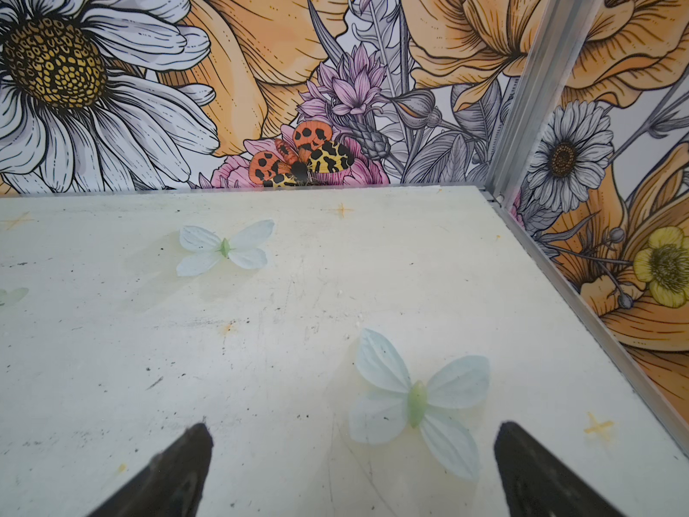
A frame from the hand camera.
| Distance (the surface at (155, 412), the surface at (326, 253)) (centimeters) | 18.7 |
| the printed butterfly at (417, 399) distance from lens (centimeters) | 19.9 |
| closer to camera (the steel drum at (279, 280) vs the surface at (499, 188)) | Not in frame |
